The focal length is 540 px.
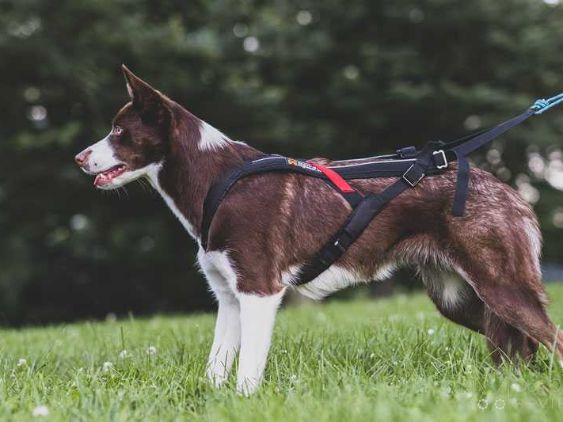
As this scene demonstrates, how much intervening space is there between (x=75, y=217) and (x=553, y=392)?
1175 centimetres

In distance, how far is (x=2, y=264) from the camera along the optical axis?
12127 millimetres

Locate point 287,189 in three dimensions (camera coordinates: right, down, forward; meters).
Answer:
(0.04, -0.13, 3.24)

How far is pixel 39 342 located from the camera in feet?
17.3

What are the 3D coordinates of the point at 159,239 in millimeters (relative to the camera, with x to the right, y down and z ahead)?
(-2783, 651, 12255)

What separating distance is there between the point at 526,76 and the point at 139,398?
13140mm

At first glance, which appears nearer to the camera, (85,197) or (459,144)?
(459,144)

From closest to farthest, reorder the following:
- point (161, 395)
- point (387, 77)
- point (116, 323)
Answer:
point (161, 395), point (116, 323), point (387, 77)

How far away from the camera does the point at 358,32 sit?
12728 millimetres

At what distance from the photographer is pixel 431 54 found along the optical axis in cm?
1271

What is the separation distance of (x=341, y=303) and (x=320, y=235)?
6.57 metres

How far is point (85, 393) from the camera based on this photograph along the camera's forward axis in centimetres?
293

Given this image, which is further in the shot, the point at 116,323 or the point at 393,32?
the point at 393,32

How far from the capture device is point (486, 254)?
2995mm

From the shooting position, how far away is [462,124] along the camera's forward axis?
12.3 meters

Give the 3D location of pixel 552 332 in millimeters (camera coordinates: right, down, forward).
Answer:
(1497, 670, 2940)

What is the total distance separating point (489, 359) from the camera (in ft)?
10.8

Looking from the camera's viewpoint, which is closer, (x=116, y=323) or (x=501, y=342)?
(x=501, y=342)

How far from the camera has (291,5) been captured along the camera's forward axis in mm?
13295

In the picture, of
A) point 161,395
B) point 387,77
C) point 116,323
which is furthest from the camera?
point 387,77

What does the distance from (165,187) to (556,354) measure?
96.1 inches

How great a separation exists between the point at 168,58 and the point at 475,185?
8206 mm

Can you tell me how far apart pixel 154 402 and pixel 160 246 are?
33.2ft
